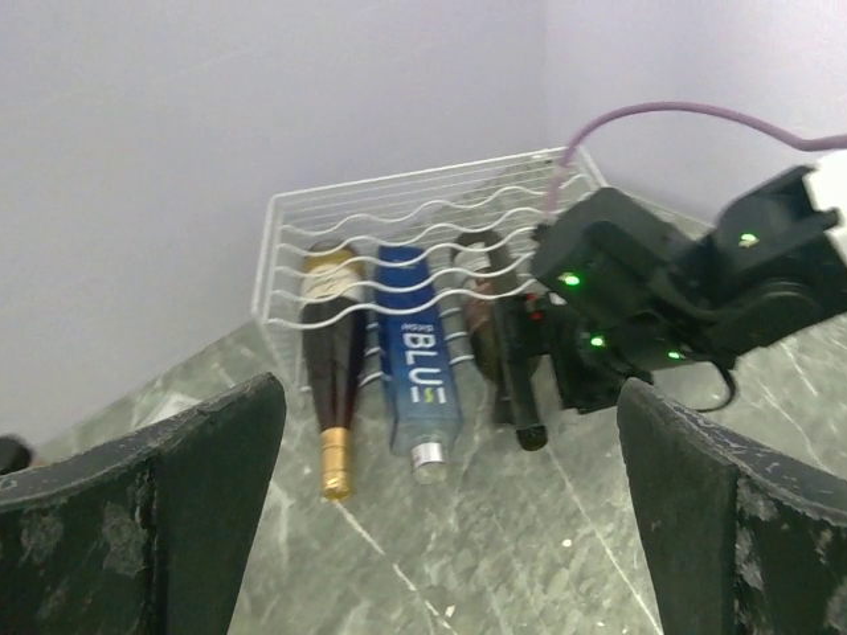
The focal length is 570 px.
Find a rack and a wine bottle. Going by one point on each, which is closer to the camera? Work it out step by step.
Rack: pixel (413, 208), depth: about 69.6 cm
Wine bottle: pixel (331, 294), depth: about 63.0 cm
Compare the depths: 63.0 < 69.6
Closer to the camera: wine bottle
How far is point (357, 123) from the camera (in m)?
0.725
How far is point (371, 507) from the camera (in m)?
0.528
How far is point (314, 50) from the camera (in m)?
0.643
